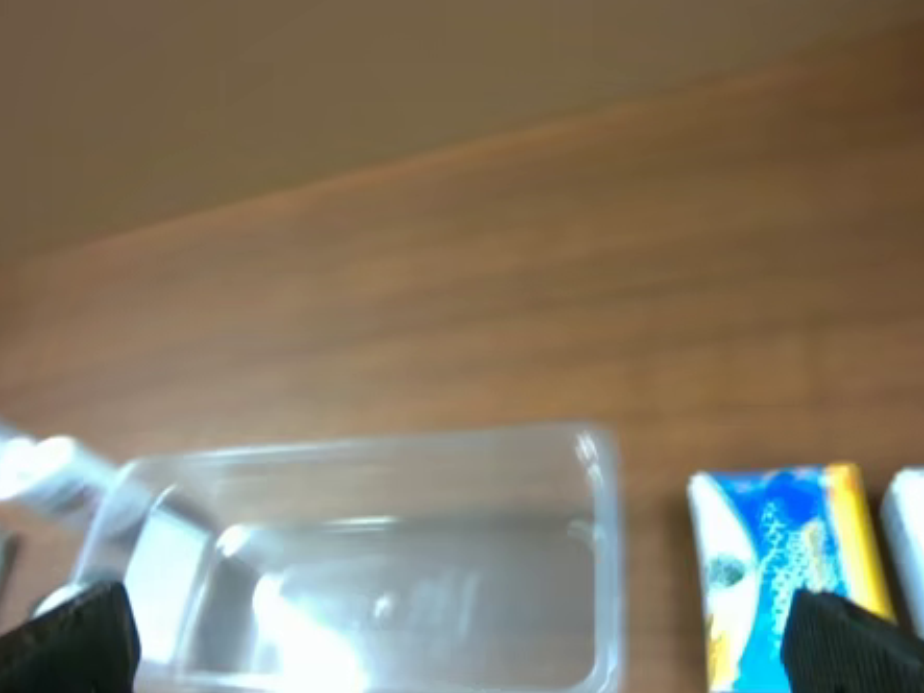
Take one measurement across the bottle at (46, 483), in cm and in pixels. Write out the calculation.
Real size: about 5.7 cm
Edges: (37, 513), (62, 438)
Size in the image = sqrt((62 - 37)^2 + (513 - 438)^2) = 79 px
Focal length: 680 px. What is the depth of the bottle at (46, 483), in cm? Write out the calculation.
Depth = focal length * real size / size in the image = 680 * 5.7 / 79 = 49.1 cm
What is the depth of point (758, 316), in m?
0.459
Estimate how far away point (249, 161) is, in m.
0.707
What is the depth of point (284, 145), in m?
0.688
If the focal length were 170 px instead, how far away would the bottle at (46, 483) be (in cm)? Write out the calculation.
Depth = focal length * real size / size in the image = 170 * 5.7 / 79 = 12.3 cm
